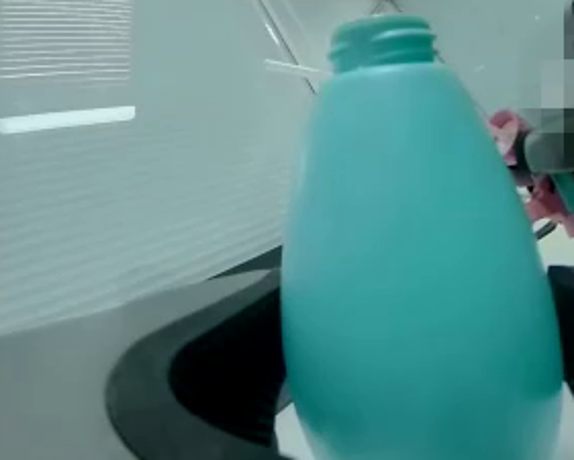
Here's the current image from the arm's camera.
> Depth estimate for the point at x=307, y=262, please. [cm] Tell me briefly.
The point at x=307, y=262 appears at a camera distance of 9.2 centimeters.
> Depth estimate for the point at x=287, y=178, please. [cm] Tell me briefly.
The point at x=287, y=178 appears at a camera distance of 74.6 centimeters.
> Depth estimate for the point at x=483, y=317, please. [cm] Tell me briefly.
The point at x=483, y=317 appears at a camera distance of 6.9 centimeters.
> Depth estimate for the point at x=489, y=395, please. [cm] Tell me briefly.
The point at x=489, y=395 appears at a camera distance of 7.1 centimeters.
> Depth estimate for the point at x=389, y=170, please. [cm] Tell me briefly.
The point at x=389, y=170 appears at a camera distance of 7.4 centimeters.
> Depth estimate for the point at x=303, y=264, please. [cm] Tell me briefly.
The point at x=303, y=264 appears at a camera distance of 9.3 centimeters.
